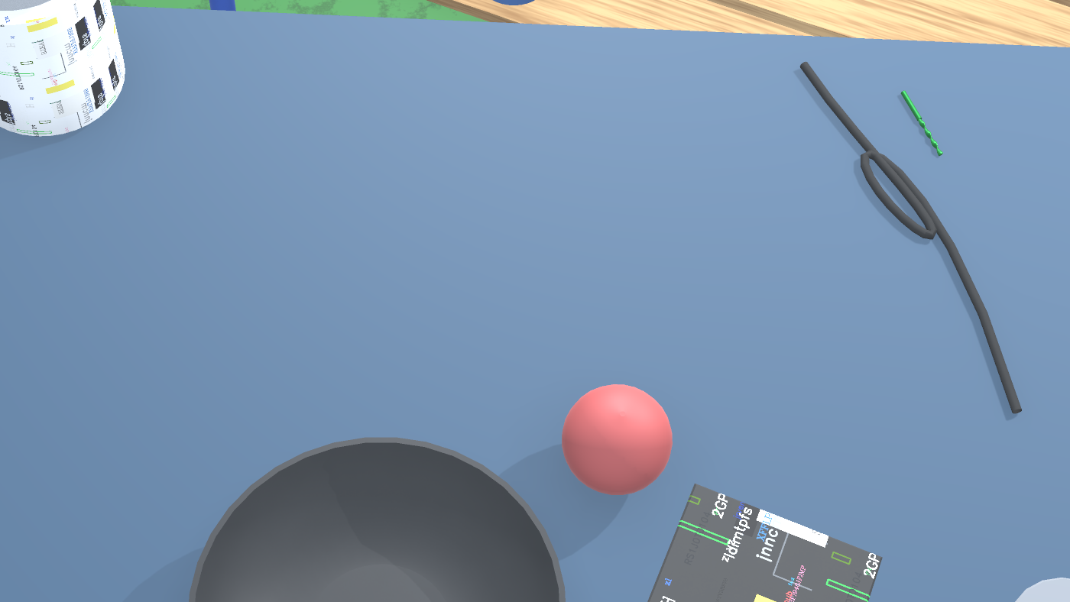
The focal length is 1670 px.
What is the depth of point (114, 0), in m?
1.942
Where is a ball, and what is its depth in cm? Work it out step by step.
Position in the image: (617, 439)
Edges: (562, 439), (672, 439)
Apparent size = 672 − 562 = 110 px
Real size ≈ 5.5 cm
Depth = focal length × real size / apparent size = 1670 × 5.5 / 110 = 83.5 cm
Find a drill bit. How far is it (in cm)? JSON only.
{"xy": [920, 121], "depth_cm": 101.4}
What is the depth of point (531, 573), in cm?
82.2
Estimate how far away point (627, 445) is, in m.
0.831
